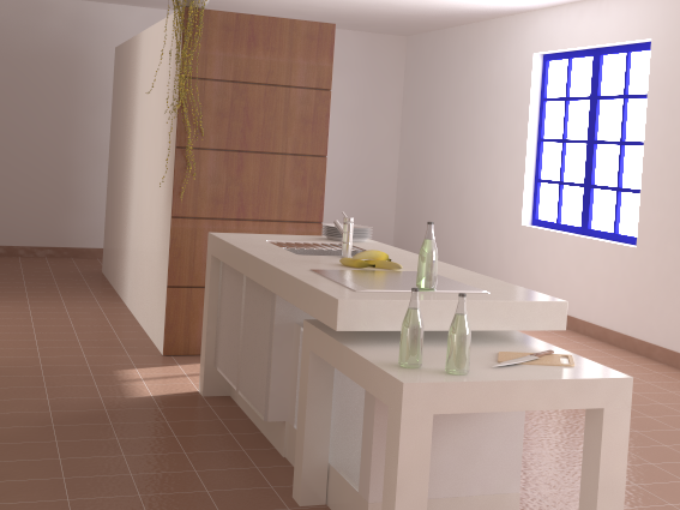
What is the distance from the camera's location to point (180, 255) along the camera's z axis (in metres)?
6.23

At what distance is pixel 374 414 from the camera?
11.2 feet

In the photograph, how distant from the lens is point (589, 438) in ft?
10.5

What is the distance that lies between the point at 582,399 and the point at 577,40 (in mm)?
5396

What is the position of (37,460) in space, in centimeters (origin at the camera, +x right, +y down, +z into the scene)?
(-115, 78, 425)

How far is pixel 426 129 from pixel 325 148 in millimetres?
4576

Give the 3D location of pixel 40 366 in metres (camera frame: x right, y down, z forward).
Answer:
(-1.58, 0.58, 5.85)

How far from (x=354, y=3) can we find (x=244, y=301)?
4.90 metres

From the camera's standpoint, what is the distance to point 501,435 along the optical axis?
11.7 feet

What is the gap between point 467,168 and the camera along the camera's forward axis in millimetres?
9849

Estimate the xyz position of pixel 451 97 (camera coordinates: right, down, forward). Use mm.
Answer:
(1083, -1528, 10236)

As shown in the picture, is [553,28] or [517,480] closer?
[517,480]

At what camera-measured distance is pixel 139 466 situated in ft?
13.8

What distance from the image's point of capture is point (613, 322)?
7.43 meters

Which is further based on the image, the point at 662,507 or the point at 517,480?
the point at 662,507

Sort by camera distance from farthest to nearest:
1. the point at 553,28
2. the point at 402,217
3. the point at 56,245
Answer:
the point at 402,217
the point at 56,245
the point at 553,28

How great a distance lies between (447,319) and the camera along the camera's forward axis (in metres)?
3.46

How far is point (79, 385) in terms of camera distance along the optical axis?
17.9 ft

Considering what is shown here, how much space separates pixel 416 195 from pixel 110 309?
4172 millimetres

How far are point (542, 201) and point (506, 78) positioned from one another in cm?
115

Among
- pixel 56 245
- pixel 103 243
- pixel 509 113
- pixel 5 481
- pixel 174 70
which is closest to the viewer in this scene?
pixel 5 481

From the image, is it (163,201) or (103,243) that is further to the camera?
(103,243)

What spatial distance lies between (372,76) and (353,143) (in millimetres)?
755
